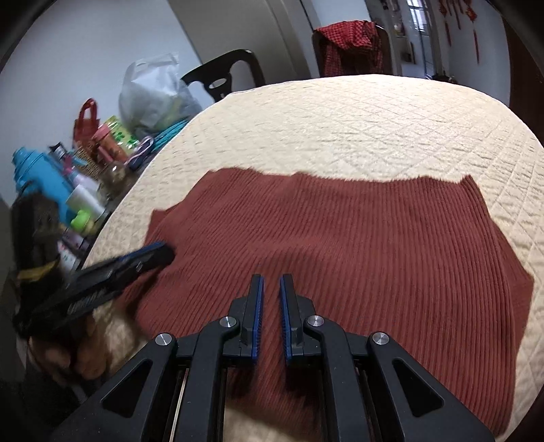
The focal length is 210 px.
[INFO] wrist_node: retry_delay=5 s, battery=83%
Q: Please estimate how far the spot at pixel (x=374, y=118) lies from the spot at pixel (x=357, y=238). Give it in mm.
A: 222 millimeters
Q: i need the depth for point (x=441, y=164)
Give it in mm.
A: 158 millimeters
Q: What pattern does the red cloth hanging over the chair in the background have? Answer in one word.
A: Checked
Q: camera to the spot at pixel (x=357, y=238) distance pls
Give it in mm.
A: 134 millimeters
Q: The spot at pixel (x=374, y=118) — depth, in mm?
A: 248 millimeters
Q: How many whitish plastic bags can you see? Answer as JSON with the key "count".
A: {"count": 1}
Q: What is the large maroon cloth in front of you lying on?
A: The maroon cloth is lying on a cream-coloured textured covering.
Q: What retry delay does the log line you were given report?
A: The log line reports a retry delay of 5 s.
